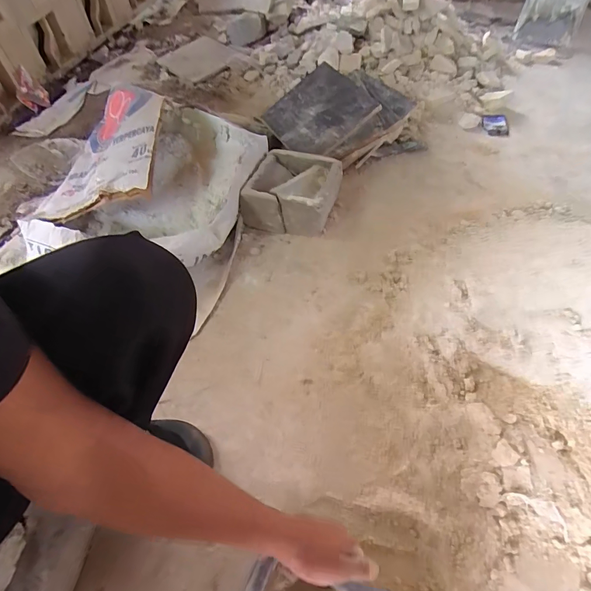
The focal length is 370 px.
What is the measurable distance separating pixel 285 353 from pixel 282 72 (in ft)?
3.184

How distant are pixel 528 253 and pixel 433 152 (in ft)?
1.628

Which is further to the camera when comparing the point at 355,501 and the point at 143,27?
the point at 143,27

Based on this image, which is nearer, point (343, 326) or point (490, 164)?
point (343, 326)

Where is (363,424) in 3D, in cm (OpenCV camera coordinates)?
(11.7, 22.1, 63.4)

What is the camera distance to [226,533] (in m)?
0.349

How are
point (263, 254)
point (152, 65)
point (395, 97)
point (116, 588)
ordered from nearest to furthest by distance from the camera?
point (116, 588) < point (263, 254) < point (395, 97) < point (152, 65)

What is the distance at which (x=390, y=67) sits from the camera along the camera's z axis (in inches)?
49.13

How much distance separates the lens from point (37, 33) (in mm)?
1178

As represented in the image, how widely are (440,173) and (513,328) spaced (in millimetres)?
568

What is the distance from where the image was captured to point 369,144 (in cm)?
96.4

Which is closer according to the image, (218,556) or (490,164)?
(218,556)

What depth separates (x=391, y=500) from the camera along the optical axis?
566 mm

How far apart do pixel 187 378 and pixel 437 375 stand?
0.453 metres

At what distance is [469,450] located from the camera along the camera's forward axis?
58.9 cm

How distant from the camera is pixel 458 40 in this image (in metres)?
1.447

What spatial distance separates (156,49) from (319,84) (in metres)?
0.719

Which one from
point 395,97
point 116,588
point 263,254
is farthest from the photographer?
point 395,97

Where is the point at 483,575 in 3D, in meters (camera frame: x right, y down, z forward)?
(0.258, 0.383, 0.506)

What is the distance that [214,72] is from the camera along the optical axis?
1175mm

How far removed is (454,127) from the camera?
1.125 meters

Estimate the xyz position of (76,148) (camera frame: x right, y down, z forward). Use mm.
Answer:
(-602, -405, 1018)

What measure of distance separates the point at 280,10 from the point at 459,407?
1419mm
